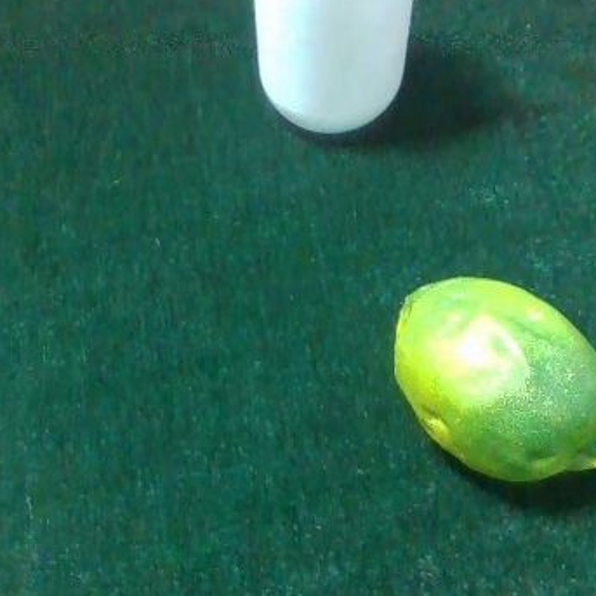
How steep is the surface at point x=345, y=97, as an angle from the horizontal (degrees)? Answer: 85 degrees
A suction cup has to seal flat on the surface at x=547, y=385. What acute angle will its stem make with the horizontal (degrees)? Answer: 66 degrees
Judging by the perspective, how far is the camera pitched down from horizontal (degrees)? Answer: 54 degrees
